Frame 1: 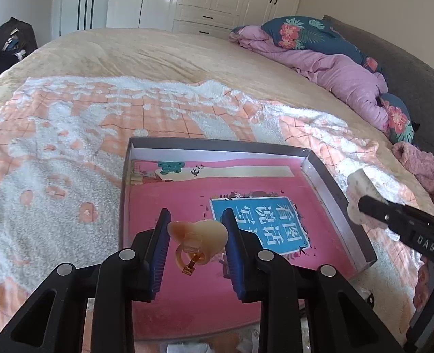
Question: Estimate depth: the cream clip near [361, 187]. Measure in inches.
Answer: Approx. 7.6 in.

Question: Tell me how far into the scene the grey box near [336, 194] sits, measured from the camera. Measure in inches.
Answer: Approx. 11.8 in.

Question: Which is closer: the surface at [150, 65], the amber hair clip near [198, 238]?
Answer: The amber hair clip near [198, 238].

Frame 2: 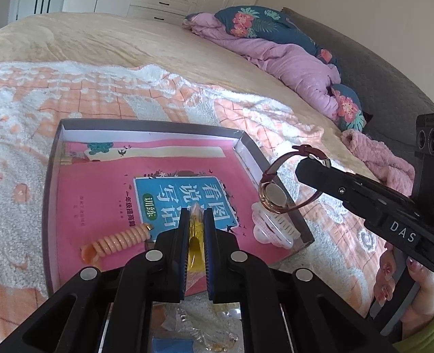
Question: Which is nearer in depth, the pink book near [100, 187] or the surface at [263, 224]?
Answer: The pink book near [100, 187].

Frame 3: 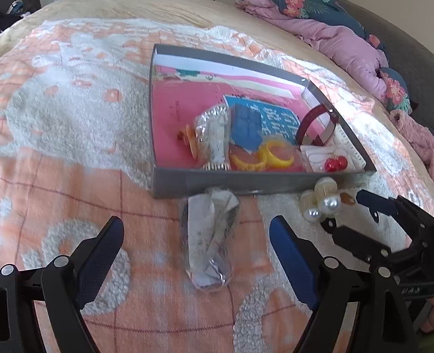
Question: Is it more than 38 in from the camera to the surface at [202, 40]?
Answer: Nope.

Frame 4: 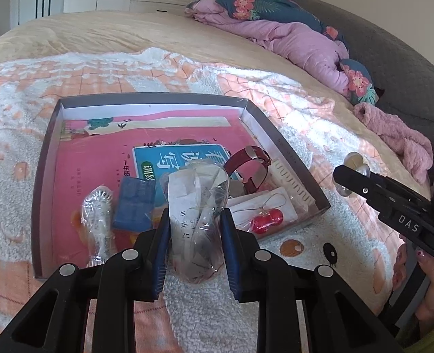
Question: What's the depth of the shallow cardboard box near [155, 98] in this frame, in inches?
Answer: Approx. 10.8 in.

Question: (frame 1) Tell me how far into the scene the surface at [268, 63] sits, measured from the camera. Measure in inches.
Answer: Approx. 43.5 in.

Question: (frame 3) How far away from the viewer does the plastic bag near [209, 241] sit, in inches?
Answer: Approx. 5.0 in.

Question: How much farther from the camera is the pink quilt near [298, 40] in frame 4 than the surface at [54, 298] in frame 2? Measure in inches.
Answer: 34.2 in.

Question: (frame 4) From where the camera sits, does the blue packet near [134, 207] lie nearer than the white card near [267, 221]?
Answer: Yep.

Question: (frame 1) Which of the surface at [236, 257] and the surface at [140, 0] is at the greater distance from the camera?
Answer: The surface at [140, 0].

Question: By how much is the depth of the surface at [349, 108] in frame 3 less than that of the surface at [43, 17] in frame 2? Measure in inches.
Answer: 7.9 in.

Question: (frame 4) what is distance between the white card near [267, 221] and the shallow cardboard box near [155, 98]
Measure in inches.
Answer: Approx. 8.7 in.

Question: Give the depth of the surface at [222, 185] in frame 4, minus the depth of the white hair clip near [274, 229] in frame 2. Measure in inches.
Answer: -4.9 in.

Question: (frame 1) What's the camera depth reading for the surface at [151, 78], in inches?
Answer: Approx. 19.4 in.

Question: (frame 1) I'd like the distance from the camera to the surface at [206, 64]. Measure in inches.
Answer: Approx. 28.2 in.

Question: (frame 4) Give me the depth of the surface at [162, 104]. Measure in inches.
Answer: Approx. 11.2 in.

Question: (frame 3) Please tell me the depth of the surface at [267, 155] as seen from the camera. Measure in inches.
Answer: Approx. 8.3 in.

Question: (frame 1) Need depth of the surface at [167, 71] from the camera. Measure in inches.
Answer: Approx. 22.3 in.

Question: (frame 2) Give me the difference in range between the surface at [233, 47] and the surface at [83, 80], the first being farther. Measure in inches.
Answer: Approx. 34.6 in.

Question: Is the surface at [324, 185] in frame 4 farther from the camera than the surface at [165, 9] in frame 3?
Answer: Nope.

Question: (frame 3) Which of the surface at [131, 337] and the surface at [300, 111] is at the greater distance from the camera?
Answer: The surface at [300, 111].

